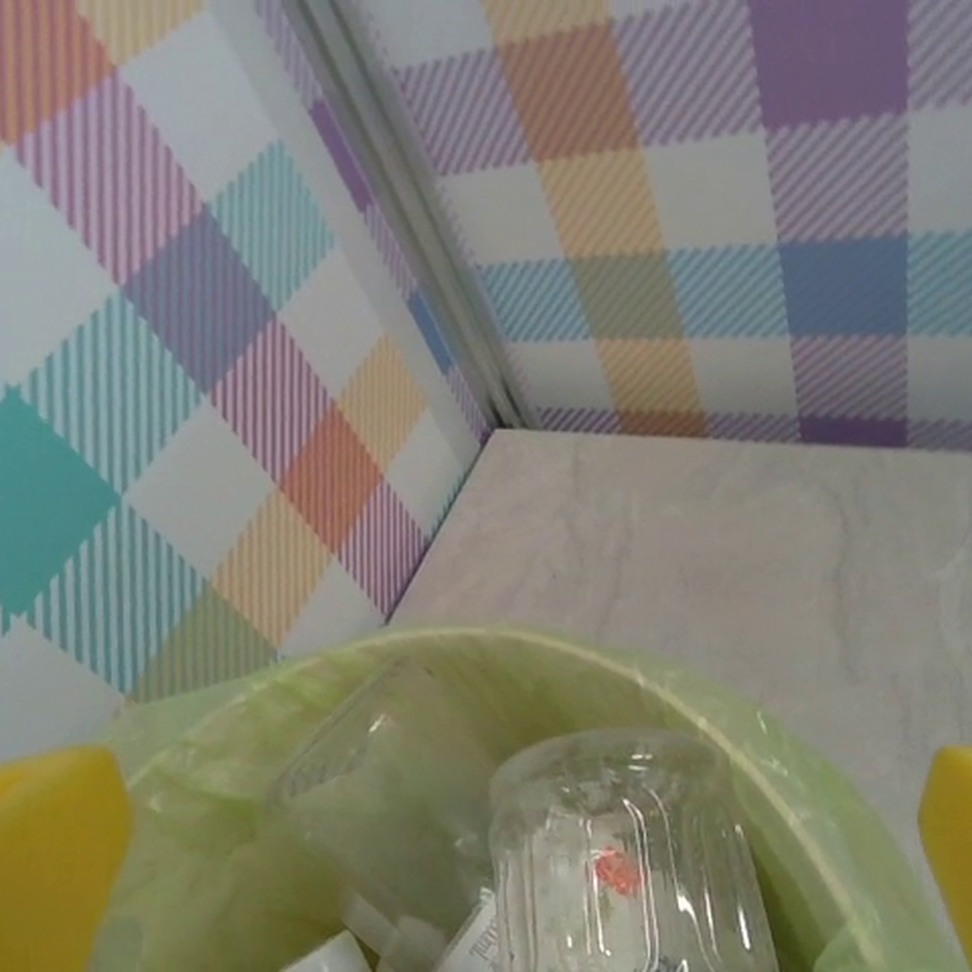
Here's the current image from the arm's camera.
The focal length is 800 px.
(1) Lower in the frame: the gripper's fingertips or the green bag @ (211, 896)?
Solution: The green bag @ (211, 896) is lower in the frame.
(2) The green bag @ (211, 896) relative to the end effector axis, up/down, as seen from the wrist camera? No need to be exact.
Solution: The gripper's vertical error to the green bag @ (211, 896), expressed in its own frame, is 181 millimetres down.
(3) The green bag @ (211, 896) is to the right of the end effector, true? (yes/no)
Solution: no
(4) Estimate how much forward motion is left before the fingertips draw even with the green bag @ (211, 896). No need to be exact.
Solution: Looking down the gripper's axis, the fingertips are behind the green bag @ (211, 896) by 121 millimetres.
